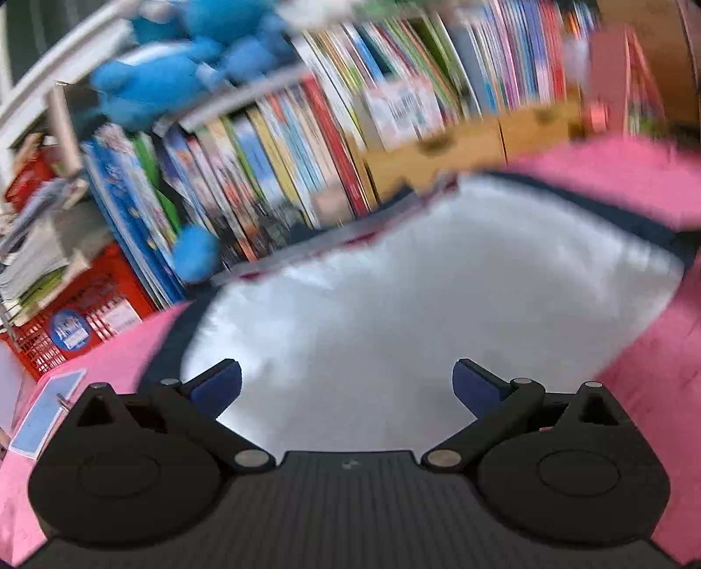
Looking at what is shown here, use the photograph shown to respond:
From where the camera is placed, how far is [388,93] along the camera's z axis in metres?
0.396

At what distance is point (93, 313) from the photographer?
389 millimetres

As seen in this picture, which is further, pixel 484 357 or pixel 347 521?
pixel 484 357

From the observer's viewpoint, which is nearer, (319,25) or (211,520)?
(211,520)

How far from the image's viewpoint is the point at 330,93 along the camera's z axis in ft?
1.432

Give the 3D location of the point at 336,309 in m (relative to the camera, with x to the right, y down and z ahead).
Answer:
(-0.010, 0.018, 0.235)

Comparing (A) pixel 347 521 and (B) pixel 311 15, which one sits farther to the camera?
(B) pixel 311 15

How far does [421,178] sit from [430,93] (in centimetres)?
13.6

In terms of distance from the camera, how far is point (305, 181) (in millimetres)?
462

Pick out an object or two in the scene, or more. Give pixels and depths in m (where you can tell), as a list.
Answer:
- folded white garment (416,297): 0.227 m
- red crate (74,314): 0.380 m
- small blue card (44,412)

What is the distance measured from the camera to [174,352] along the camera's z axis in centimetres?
23.0

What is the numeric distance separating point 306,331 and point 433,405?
0.326 ft

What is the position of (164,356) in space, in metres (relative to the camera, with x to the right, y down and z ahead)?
(-0.149, 0.058, 0.229)

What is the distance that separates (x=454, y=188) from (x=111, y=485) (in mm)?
349

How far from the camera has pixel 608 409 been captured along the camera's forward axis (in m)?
0.066

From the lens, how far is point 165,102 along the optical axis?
0.346 meters

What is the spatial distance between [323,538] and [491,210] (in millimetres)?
286

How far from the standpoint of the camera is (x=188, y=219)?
0.417 metres
